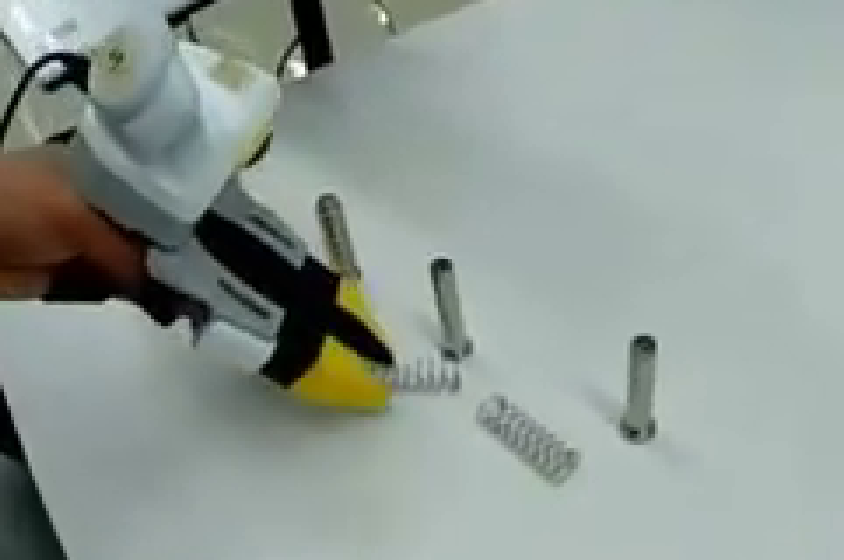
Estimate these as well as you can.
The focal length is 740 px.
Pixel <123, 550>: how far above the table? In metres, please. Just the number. 0.000
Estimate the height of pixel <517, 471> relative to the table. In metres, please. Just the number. 0.000
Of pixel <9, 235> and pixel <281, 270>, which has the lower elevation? pixel <281, 270>
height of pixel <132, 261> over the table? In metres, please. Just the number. 0.116
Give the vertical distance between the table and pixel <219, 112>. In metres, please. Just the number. 0.165
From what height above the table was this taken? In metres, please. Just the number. 0.276
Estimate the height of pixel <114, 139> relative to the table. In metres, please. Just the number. 0.169
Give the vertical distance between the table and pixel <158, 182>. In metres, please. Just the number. 0.149
